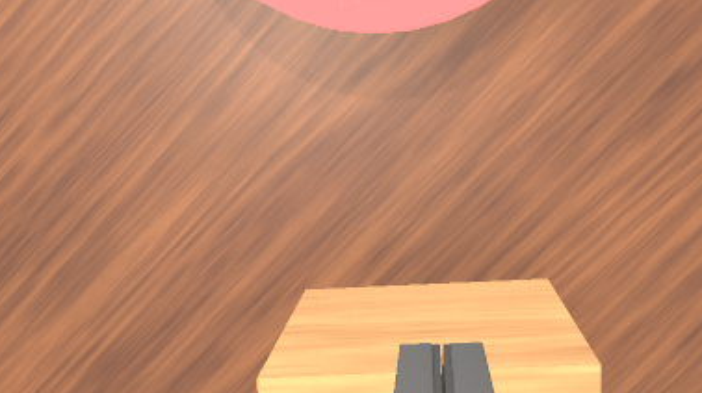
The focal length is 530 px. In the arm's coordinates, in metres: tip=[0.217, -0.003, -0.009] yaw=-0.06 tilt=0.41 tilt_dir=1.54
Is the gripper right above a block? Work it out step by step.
Block: pixel (353, 380)
Going straight down, the gripper lands at: (433, 254)
Error right in the picture ≈ -0.023 m
Error up in the picture ≈ -0.014 m
Picture right, in the arm's axes = (cos(yaw), sin(yaw)) = (cos(-0.06), sin(-0.06)) = (0.998, -0.060)
Picture up, in the arm's axes = (-sin(yaw), cos(yaw)) = (0.060, 0.998)
Move = error right × picture right + error up × picture up = -0.023 × (0.998, -0.060) + (-0.014) × (0.060, 0.998) = (-0.024, -0.013) m
New position = tip + move = (0.217, -0.003) + (-0.024, -0.013) = (0.193, -0.016) m
Distance to move = √((-0.024)² + (-0.013)²) = 0.027 m
Lined up (within 0.02 m)? 0.027 ≥ 0.02, so no
